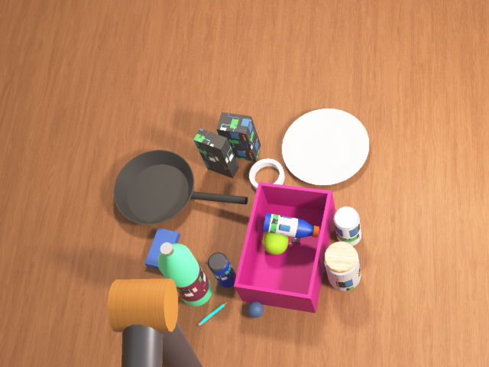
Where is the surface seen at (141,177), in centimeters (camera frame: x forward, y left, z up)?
(238.4, 30.4, 1.7)

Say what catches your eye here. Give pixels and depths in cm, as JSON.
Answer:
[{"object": "pan", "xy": [159, 188], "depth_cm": 235.7}, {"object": "bottle", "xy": [289, 226], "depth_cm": 211.2}]

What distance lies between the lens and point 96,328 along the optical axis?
2202 mm

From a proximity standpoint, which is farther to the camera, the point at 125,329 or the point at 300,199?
the point at 300,199

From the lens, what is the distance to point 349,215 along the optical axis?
208.2 centimetres

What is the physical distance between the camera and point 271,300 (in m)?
2.090

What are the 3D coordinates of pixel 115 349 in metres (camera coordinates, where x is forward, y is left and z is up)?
(2.165, 0.346, -0.444)

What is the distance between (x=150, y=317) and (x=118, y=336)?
2.694 feet

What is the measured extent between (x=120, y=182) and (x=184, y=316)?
455mm

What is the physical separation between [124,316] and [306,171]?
3.272ft

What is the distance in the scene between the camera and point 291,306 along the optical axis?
2100mm

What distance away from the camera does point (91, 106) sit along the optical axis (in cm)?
253.9

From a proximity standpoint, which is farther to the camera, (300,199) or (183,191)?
(183,191)

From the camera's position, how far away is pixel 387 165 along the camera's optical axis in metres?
2.261

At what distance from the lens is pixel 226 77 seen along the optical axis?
2495mm

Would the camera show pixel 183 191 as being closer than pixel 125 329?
No

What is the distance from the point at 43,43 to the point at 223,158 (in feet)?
2.832

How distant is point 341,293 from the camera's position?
6.956 feet
